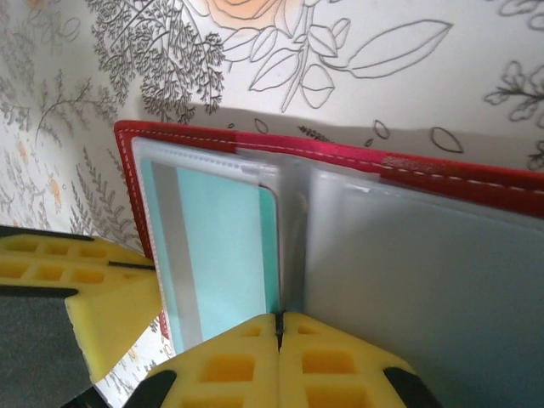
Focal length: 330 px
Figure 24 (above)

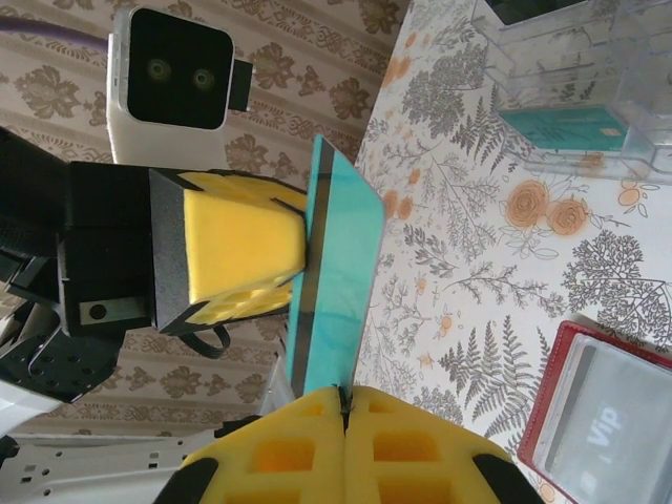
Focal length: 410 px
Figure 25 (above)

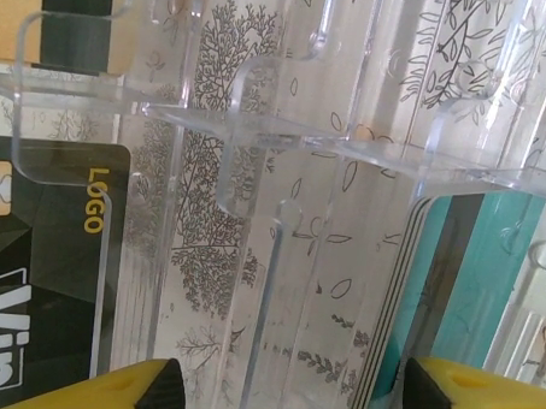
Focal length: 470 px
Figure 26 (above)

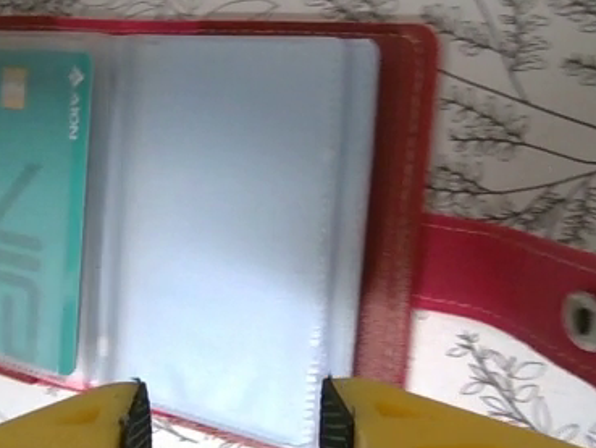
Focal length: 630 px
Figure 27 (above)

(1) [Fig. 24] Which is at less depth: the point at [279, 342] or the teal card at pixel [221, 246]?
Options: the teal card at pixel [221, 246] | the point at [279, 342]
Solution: the point at [279, 342]
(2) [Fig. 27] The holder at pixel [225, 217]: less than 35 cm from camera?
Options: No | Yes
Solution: Yes
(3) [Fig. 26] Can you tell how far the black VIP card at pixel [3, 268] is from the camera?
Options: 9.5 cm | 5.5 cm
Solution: 9.5 cm
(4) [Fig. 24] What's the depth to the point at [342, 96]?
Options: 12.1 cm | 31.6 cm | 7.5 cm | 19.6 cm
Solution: 7.5 cm
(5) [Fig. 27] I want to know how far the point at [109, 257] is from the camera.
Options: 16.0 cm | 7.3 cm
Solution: 16.0 cm
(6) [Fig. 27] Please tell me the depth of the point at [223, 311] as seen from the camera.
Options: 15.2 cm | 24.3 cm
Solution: 15.2 cm
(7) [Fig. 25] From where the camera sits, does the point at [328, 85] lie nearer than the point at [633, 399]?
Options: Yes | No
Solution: No
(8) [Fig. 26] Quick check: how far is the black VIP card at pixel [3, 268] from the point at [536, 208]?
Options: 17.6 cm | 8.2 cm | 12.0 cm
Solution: 12.0 cm
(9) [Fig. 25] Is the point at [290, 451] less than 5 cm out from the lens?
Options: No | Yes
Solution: No
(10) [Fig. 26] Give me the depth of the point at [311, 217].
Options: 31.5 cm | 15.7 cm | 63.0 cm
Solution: 15.7 cm
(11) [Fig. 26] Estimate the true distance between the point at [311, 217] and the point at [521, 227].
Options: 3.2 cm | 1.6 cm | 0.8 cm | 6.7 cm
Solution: 6.7 cm
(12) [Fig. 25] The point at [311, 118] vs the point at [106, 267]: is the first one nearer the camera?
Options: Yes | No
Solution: No
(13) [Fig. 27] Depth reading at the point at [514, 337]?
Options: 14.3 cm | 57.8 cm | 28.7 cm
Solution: 14.3 cm
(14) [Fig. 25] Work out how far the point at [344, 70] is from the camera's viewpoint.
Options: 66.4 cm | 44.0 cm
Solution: 66.4 cm
